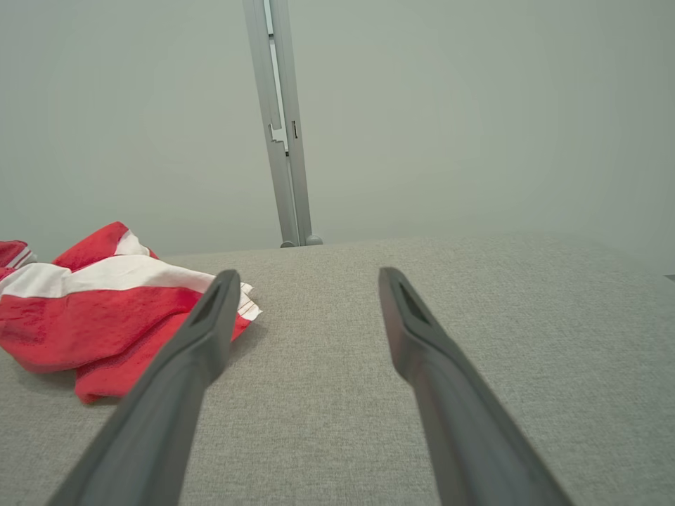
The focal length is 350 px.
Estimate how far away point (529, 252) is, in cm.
40.9
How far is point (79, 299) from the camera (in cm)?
26.6
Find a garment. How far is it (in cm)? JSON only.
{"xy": [86, 311], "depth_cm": 26.3}
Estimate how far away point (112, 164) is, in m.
0.765
